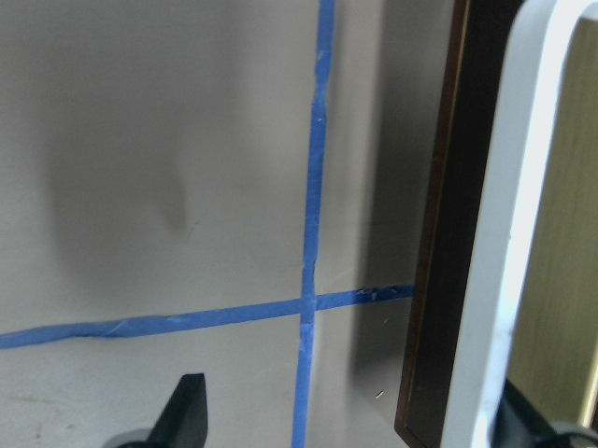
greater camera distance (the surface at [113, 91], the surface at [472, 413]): the surface at [113, 91]
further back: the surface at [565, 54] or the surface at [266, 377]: the surface at [266, 377]
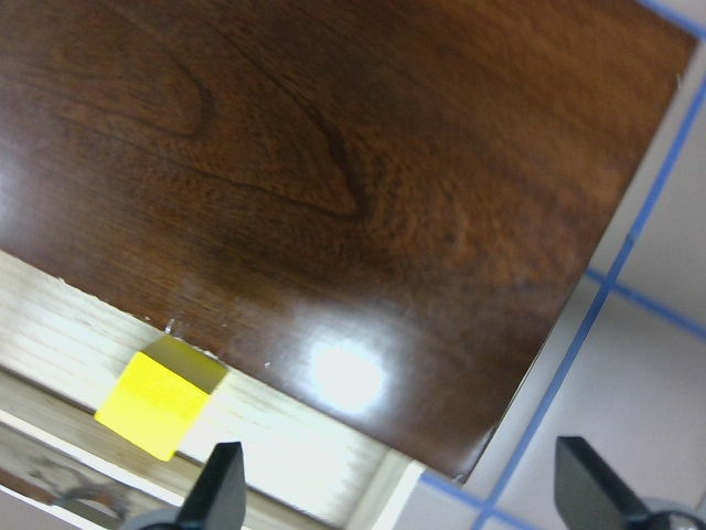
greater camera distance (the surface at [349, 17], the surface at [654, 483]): the surface at [654, 483]
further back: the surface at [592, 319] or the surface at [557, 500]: the surface at [592, 319]
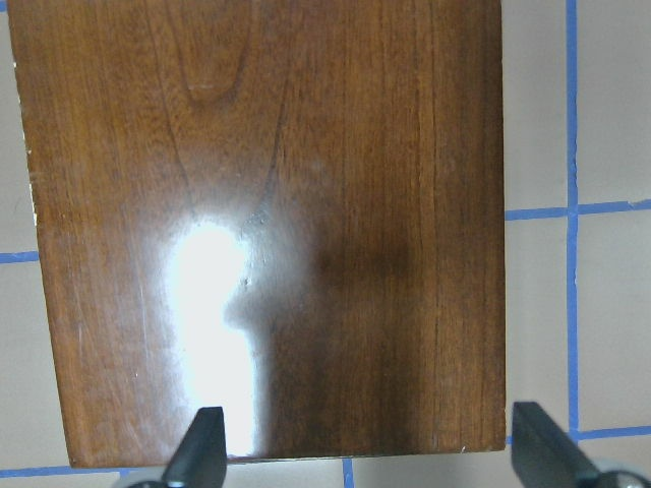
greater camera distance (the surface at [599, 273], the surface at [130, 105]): the surface at [599, 273]
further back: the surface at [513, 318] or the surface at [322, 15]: the surface at [513, 318]
